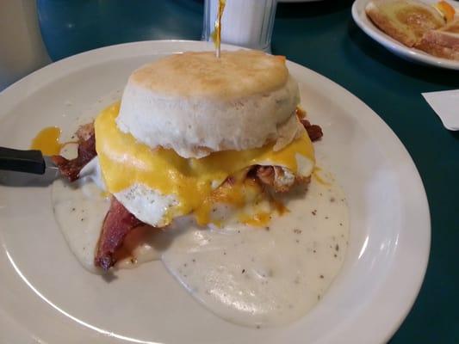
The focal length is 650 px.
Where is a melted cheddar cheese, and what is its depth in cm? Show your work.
Position in the image: (184, 171)
Edges: (100, 161), (312, 161)
Size in the image = 312 - 100 = 212 px
Physical size: about 11.4 cm
Distance = focal length * physical size / size in the image = 650 * 11.4 / 212 = 35.0 cm
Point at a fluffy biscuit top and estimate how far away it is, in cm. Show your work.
Position in the image: (211, 101)
Edges: (121, 107), (299, 98)
Size in the image = sqrt((299 - 121)^2 + (107 - 98)^2) = 178 px
Physical size: about 9.2 cm
Distance = focal length * physical size / size in the image = 650 * 9.2 / 178 = 33.6 cm
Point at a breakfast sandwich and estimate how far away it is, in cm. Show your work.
Position in the image: (195, 144)
Edges: (71, 180), (299, 110)
Size in the image = sqrt((299 - 71)^2 + (180 - 110)^2) = 239 px
Physical size: about 12.7 cm
Distance = focal length * physical size / size in the image = 650 * 12.7 / 239 = 34.5 cm
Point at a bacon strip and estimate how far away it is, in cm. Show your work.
Position in the image: (114, 233)
Edges: (101, 267), (123, 205)
Size in the image = sqrt((123 - 101)^2 + (267 - 205)^2) = 66 px
Physical size: about 3.4 cm
Distance = focal length * physical size / size in the image = 650 * 3.4 / 66 = 33.5 cm
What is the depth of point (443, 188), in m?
0.407
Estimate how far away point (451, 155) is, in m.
0.437
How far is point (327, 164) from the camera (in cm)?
40.3
